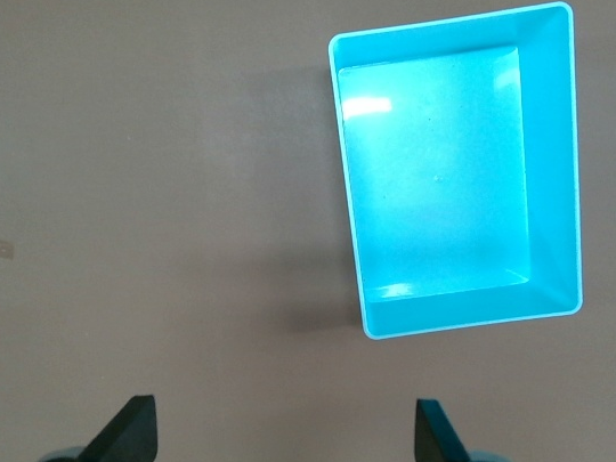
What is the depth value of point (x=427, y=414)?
13.0 cm.

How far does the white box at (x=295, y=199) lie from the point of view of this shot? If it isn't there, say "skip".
skip

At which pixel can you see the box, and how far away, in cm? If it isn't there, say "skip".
(x=459, y=168), 55.0 cm

